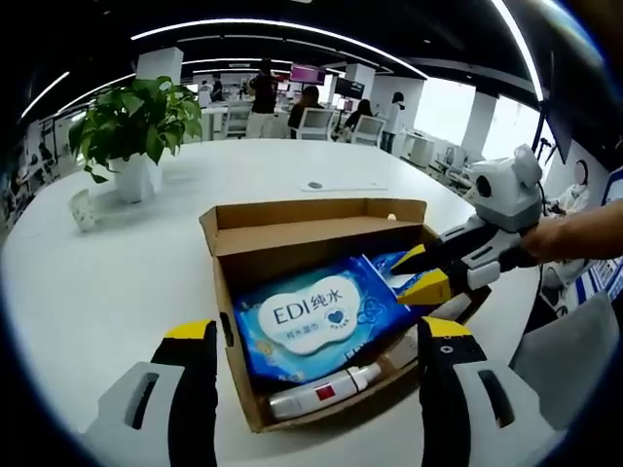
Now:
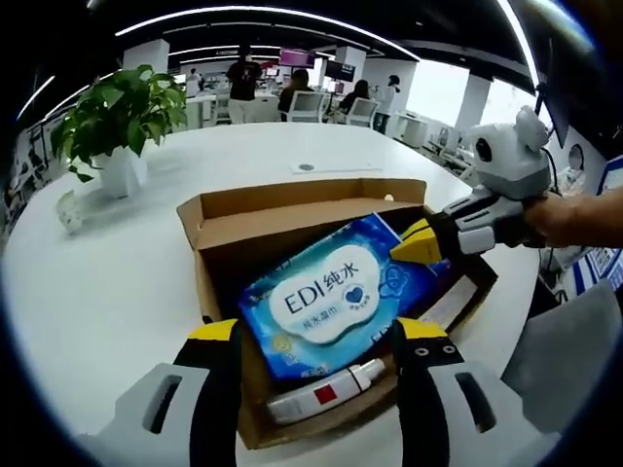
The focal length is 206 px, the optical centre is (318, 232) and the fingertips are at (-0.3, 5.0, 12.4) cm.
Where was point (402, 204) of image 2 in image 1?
[403, 223]
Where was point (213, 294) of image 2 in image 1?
[229, 297]
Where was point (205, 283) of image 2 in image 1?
[223, 287]
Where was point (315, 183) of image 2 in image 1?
[323, 201]
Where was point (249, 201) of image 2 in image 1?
[261, 215]
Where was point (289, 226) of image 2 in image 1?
[300, 239]
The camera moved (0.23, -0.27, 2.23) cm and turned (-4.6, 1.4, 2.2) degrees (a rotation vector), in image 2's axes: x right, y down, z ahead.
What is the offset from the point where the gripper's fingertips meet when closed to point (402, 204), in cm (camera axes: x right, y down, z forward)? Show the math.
Same point in image 1: (403, 223)
Lens distortion: small
Corrected for the turn = (403, 223) rotated by (4.6, -1.4, -2.2) degrees = (397, 203)
Parallax in x = 397 - 402 = -5 px, too small to triangulate
Estimated depth: about 27.7 cm
Right of the camera: about 12.0 cm
Down from the camera: about -3.9 cm
From the fingertips = (right, down, depth) - fingertips = (12.0, -3.9, 27.7) - (-0.3, 5.0, 12.4) = (12.3, -8.9, 15.3) cm
Would the fingertips close on that exact spot? no
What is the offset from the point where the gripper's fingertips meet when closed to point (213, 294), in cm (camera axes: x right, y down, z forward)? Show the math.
Same point in image 1: (229, 297)
Lens distortion: too large to triangulate
Estimated depth: about 15.6 cm
Right of the camera: about -9.1 cm
Down from the camera: about 5.4 cm
From the fingertips = (right, down, depth) - fingertips = (-9.1, 5.4, 15.6) - (-0.3, 5.0, 12.4) = (-8.8, 0.4, 3.2) cm
Would the fingertips close on that exact spot? no
